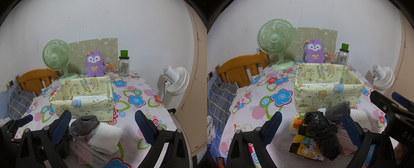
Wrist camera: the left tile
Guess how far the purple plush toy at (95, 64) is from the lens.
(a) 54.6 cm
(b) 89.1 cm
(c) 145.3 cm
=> (a)
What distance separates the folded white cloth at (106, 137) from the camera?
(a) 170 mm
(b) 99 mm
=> (a)
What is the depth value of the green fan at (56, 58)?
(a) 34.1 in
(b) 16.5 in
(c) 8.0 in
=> (b)
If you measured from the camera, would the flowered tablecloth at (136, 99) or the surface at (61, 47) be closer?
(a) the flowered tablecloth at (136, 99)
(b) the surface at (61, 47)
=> (a)
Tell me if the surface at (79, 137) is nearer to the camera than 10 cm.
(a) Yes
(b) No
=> (b)
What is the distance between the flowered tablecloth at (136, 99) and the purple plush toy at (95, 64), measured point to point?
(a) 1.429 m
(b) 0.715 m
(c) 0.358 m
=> (c)
